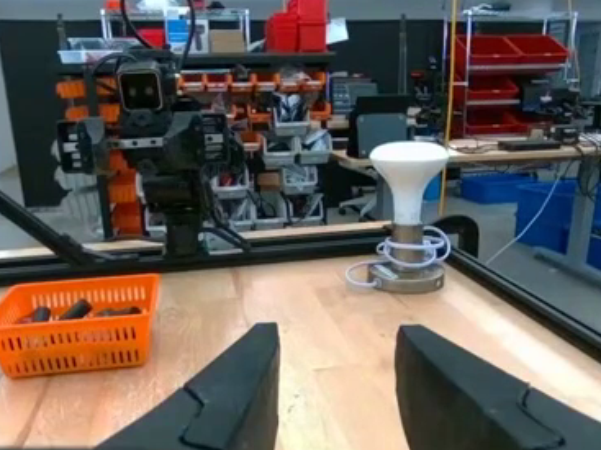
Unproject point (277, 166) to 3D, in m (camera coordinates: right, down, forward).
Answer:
(-0.102, -0.254, 2.323)

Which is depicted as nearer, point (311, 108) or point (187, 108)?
point (187, 108)

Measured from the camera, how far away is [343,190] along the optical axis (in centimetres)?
374.9

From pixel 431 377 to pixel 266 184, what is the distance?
234.1 centimetres

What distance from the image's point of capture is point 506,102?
4.808 metres

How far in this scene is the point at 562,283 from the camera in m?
2.865

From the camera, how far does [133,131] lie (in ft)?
1.860

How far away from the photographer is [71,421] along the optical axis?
0.401 meters

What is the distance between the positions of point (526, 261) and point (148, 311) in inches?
123.23

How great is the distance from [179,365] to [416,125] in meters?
2.589

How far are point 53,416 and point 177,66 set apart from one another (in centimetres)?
42.6

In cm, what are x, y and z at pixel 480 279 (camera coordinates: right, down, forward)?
(22.7, 6.9, 67.3)

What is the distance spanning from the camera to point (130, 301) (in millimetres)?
561

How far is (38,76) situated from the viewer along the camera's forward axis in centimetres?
413.1

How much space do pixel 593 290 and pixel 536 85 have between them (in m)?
2.630

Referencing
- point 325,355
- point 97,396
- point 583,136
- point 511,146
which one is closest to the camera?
point 97,396

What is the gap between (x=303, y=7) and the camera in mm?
2214

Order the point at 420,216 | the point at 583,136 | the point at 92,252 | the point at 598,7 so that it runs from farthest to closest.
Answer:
the point at 598,7 > the point at 583,136 > the point at 92,252 > the point at 420,216

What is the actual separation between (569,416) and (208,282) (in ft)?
2.140

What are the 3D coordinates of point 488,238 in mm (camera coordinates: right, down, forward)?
(1244, 91, 3540)

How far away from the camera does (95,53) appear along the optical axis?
99.48 inches

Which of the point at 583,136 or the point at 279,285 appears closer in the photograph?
the point at 279,285

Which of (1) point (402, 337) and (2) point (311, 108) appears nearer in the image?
(1) point (402, 337)
